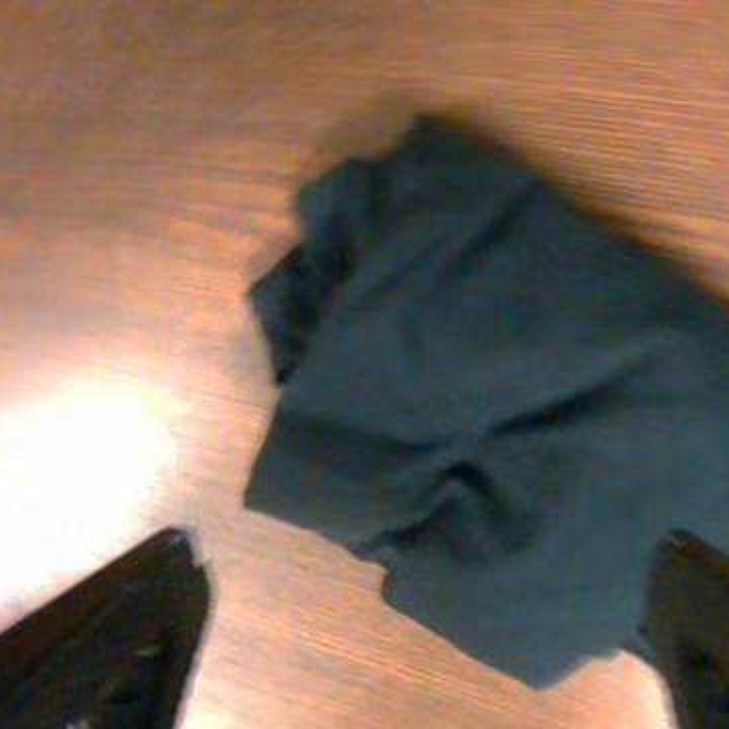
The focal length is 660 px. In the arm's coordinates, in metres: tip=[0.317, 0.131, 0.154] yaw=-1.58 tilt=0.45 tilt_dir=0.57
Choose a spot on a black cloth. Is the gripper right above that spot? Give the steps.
Black cloth: at (539, 408)
Spot straight below the gripper: (526, 445)
Error right in the image ≈ 0.004 m
Error up in the image ≈ 0.013 m
Image right, in the arm's axes = (cos(yaw), sin(yaw)) = (cos(-1.58), sin(-1.58)) = (-0.009, -1.000)
Image up, in the arm's axes = (-sin(yaw), cos(yaw)) = (1.000, -0.009)
Move = error right × image right + error up × image up = 0.004 × (-0.009, -1.000) + 0.013 × (1.000, -0.009) = (0.013, -0.004) m
New position = tip + move = (0.317, 0.131) + (0.013, -0.004) = (0.330, 0.127) m
Distance to move = √(0.013² + (-0.004)²) = 0.014 m
Lined up (within 0.02 m)? 0.014 < 0.02, so yes
